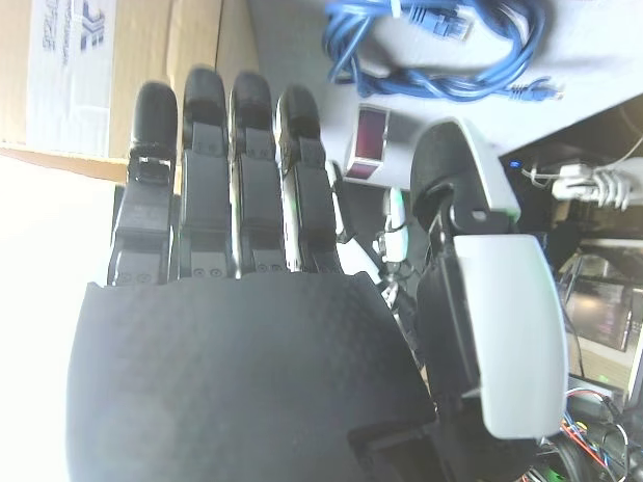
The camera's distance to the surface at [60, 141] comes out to 17.7 centimetres.
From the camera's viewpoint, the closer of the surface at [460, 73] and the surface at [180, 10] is the surface at [180, 10].
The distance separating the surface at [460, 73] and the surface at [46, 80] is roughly 28.3 centimetres.
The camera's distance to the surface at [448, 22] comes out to 17.7 centimetres.
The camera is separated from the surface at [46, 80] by 17.3 centimetres.
